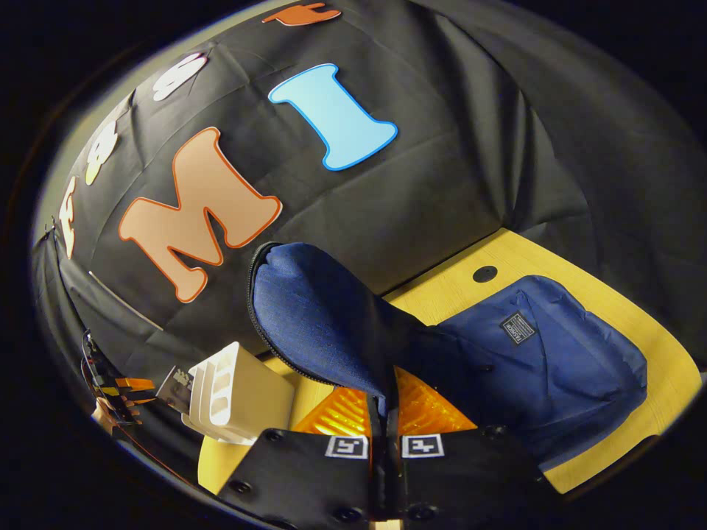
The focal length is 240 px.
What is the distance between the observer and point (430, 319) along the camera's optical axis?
433 mm

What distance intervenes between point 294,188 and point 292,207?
4.4 centimetres

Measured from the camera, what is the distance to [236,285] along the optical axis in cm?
51.0

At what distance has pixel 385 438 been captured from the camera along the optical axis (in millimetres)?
65

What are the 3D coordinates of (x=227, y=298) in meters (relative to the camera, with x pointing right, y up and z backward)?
(-0.318, -0.090, -0.521)

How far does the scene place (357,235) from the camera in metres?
0.49

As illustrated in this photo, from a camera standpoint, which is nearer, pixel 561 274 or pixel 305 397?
pixel 561 274

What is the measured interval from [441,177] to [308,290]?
44.2 centimetres

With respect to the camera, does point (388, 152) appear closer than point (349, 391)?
No

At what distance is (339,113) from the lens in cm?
38.1

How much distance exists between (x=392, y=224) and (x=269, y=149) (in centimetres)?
31.5

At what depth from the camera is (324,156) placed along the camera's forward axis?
41.8 centimetres

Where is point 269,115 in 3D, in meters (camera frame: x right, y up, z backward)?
(-0.186, 0.346, -0.370)

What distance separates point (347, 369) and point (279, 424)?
0.45 m

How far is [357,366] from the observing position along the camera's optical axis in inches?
3.77

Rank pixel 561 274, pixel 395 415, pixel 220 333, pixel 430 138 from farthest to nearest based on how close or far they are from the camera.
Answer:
pixel 220 333 > pixel 430 138 > pixel 561 274 > pixel 395 415

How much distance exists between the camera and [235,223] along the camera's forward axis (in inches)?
17.56

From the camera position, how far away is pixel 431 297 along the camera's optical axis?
1.597 ft

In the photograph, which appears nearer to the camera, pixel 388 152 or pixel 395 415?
pixel 395 415

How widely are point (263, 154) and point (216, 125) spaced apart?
0.16 metres

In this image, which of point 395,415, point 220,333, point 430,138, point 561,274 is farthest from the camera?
point 220,333

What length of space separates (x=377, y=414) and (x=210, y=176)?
1.719 feet

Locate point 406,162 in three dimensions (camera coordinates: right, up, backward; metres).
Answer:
(0.101, 0.236, -0.423)
